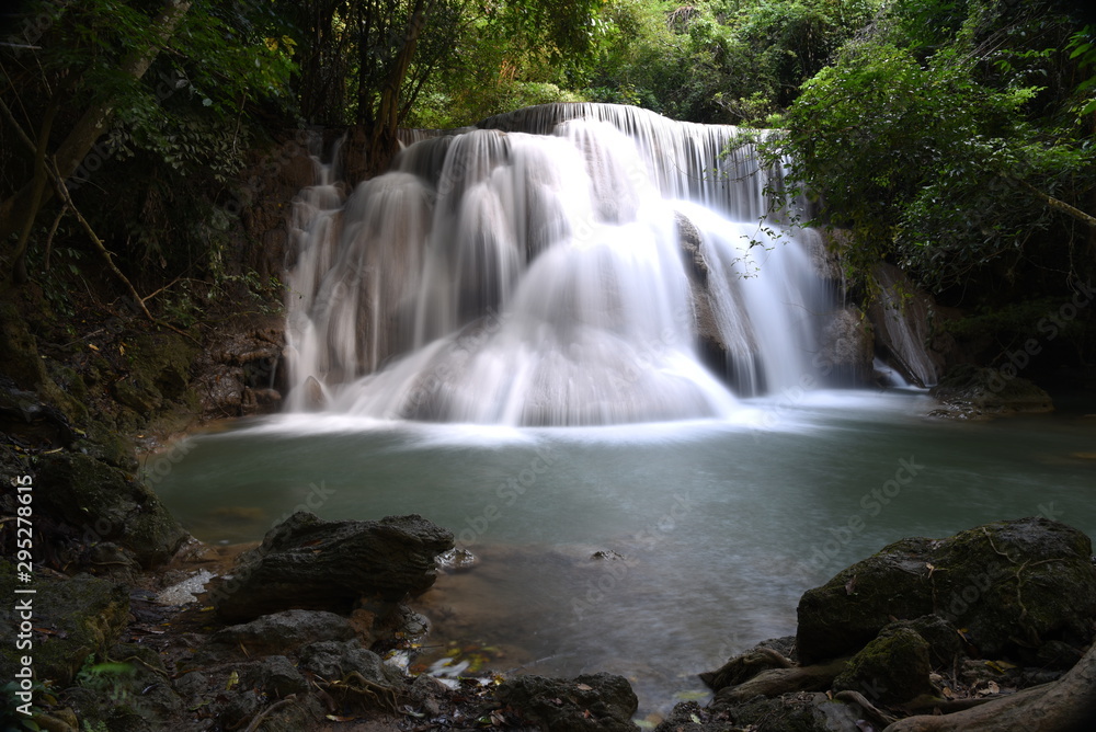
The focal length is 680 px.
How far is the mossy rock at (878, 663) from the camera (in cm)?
262.3
